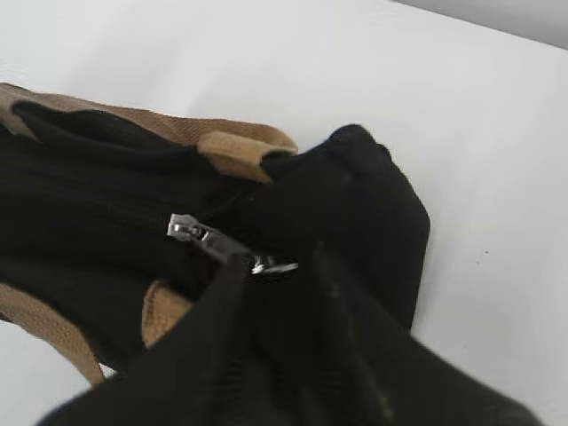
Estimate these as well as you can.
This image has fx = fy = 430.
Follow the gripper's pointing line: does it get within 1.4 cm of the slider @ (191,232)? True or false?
False.

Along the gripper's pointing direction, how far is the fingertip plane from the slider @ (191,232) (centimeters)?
About 1.8 cm along the axis.

